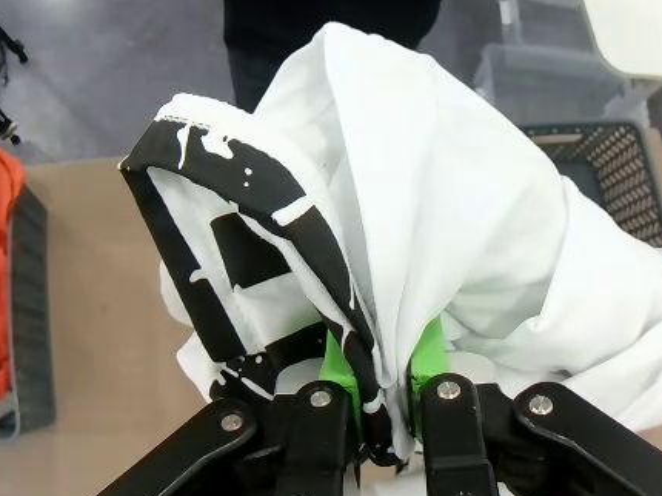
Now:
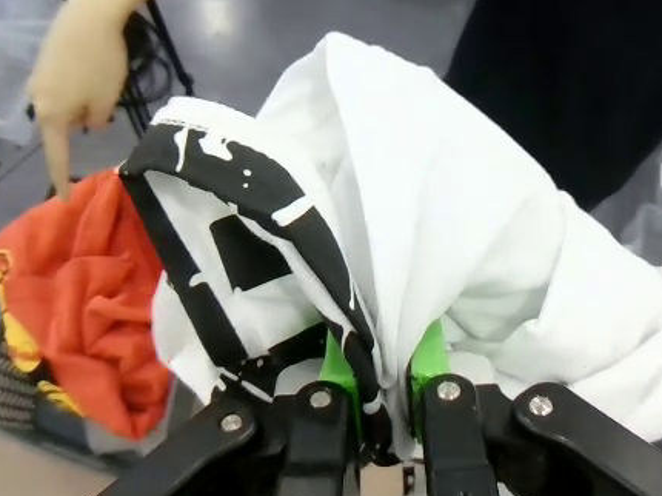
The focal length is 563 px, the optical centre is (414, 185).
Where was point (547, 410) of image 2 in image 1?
on the gripper
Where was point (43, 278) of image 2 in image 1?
out of view
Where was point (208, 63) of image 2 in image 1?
[34, 25]
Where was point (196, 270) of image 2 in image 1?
moved
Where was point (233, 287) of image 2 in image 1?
moved
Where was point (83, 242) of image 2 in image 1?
out of view
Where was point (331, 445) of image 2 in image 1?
on the gripper
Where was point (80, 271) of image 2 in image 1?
out of view
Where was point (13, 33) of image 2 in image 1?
out of view
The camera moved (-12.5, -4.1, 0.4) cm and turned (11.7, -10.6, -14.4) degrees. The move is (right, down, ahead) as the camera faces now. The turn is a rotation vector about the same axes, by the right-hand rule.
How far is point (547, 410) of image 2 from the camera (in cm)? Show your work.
Match in image 1: it moves with the camera, so can't triangulate
Depth by eye: about 9.5 cm
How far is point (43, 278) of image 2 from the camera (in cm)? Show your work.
Match in image 1: out of view, so can't triangulate
Depth by eye: about 47.1 cm
